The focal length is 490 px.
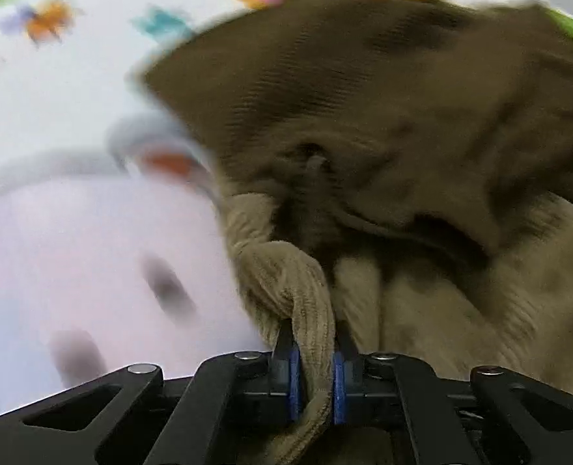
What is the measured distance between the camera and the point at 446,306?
5.72 inches

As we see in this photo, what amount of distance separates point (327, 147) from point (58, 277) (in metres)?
0.105

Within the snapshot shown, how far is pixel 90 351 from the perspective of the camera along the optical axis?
0.141m

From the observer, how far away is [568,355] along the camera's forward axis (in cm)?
13.3

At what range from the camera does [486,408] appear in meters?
0.082

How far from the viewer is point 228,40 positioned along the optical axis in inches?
8.23

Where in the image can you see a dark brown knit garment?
(376, 95)

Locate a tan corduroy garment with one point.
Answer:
[572,310]

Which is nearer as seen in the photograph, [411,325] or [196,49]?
[411,325]

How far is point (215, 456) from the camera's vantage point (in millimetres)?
69

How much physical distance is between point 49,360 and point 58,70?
7.24 inches

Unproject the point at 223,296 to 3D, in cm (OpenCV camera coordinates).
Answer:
(-2.0, 2.1, 15.7)

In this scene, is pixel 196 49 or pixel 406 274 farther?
pixel 196 49

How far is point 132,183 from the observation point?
191 mm

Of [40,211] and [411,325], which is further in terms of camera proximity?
[40,211]

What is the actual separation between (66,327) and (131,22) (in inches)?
8.81

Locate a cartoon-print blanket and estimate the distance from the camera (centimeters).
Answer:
[18,245], 16.7 centimeters

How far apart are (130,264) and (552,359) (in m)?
0.143

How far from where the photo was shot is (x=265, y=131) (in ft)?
0.587

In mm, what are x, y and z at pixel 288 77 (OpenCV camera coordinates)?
(1, -62, 188)
